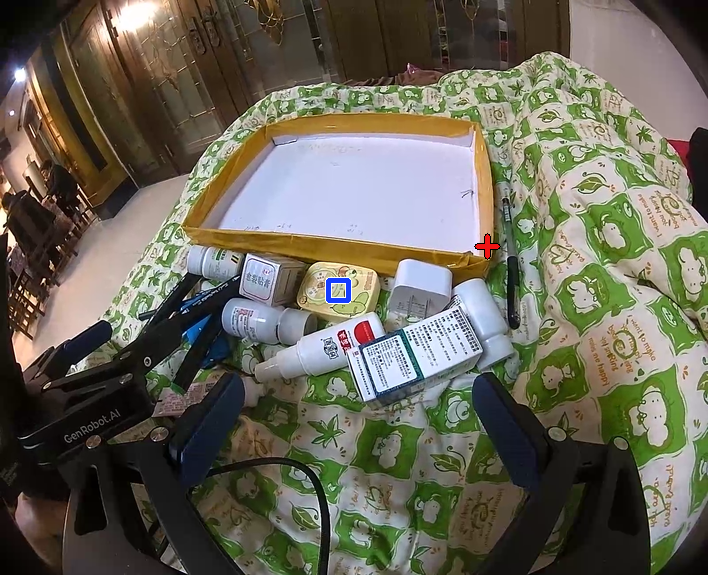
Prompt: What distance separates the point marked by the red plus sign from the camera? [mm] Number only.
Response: 196

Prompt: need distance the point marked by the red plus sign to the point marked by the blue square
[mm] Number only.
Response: 124

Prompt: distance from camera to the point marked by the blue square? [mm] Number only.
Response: 213

